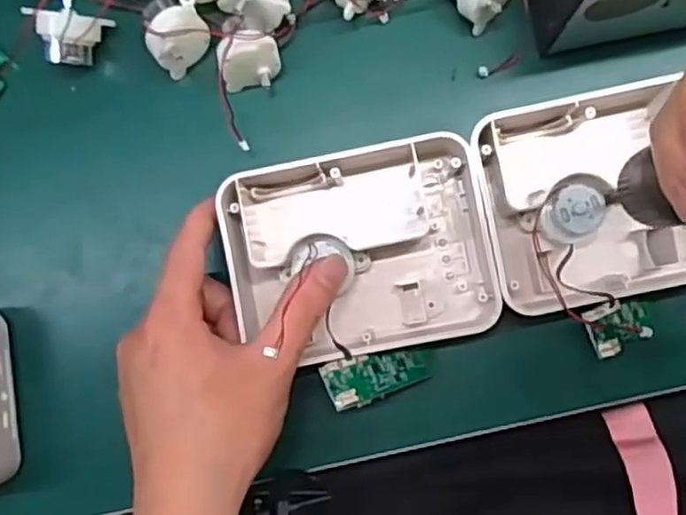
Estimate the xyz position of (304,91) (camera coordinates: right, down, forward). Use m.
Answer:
(-0.021, -0.092, 0.383)

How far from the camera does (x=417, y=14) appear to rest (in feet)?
1.225

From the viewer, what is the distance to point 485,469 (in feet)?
1.484

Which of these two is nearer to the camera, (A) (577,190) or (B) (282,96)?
(A) (577,190)

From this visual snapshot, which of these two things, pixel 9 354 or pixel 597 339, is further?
pixel 9 354

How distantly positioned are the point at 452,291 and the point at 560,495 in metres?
0.181

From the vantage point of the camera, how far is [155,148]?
15.29 inches

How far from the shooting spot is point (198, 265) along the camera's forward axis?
12.98 inches

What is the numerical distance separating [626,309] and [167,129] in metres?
0.265

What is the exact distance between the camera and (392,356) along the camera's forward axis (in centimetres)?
35.3

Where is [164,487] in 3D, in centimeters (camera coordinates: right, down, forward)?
(-7.7, 9.9, 29.6)

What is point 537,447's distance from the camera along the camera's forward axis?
1.536ft

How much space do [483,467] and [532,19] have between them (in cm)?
28.0

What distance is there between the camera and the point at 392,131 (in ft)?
1.264

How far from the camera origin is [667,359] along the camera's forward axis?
35.7cm

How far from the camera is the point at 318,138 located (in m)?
0.386

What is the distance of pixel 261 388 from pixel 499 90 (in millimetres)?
205

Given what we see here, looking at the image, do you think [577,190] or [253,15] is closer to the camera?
[577,190]

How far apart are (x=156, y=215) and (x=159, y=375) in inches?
4.47

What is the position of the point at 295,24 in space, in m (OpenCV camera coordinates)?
(-0.026, -0.128, 0.377)

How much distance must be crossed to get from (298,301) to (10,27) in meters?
0.232
